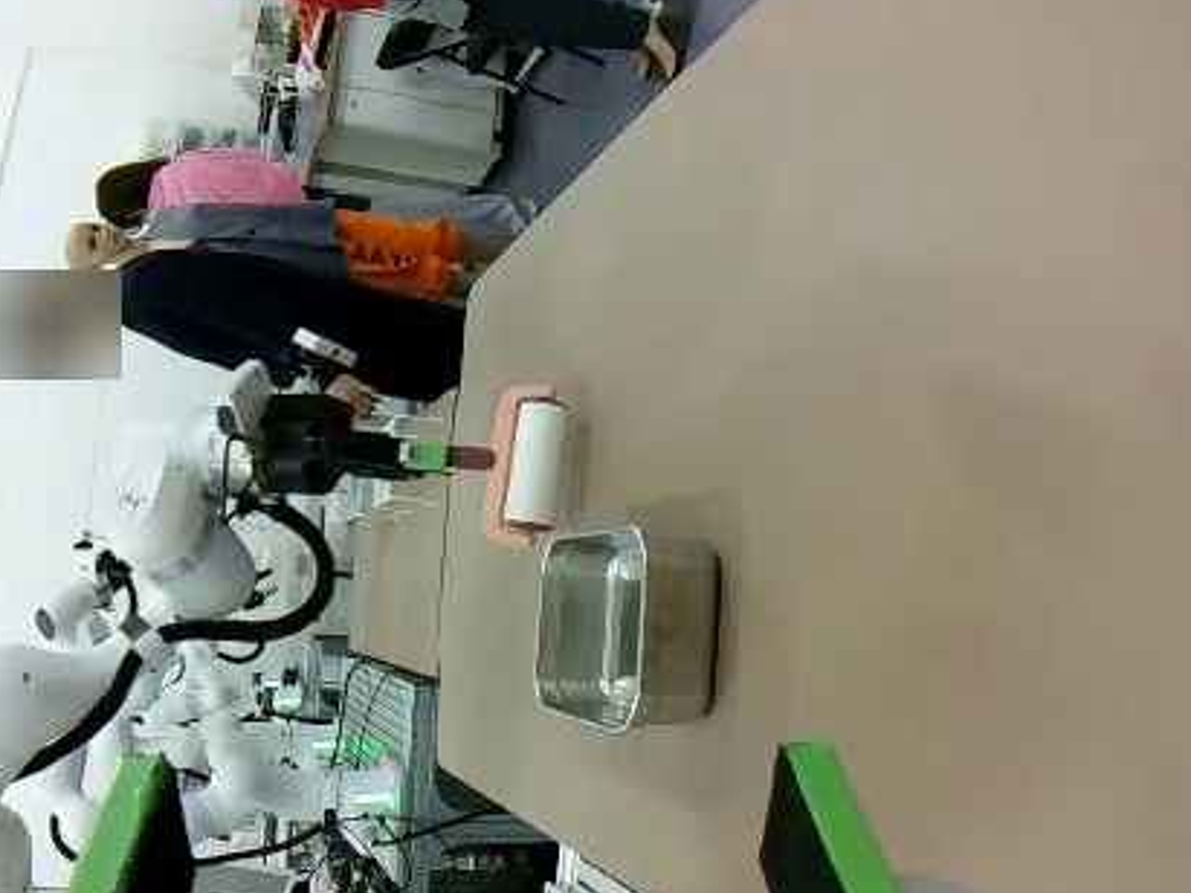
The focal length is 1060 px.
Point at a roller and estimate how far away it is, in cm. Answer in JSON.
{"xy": [523, 508], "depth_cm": 87.2}
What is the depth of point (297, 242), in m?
3.316
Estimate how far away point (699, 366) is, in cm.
68.9
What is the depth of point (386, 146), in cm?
471.1
